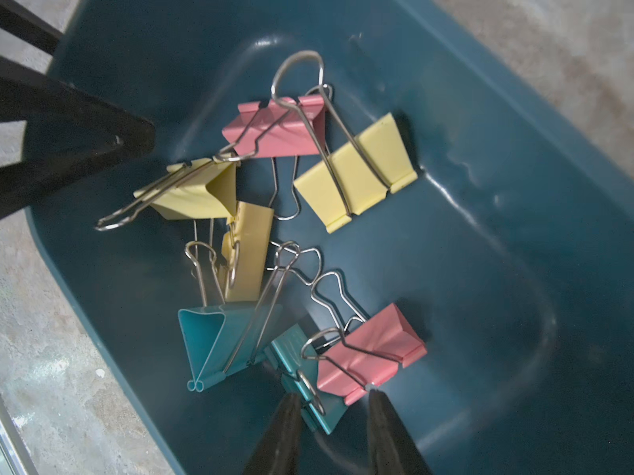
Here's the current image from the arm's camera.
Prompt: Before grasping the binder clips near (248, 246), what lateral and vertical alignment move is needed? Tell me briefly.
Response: Roughly 47 millimeters to the left and 25 millimeters up.

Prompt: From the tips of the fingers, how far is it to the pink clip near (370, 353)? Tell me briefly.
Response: About 33 millimeters from the pink clip near (370, 353).

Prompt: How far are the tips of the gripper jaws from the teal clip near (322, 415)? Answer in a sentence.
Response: I estimate 48 millimeters.

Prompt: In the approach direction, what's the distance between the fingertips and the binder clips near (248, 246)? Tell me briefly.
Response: Roughly 68 millimeters.

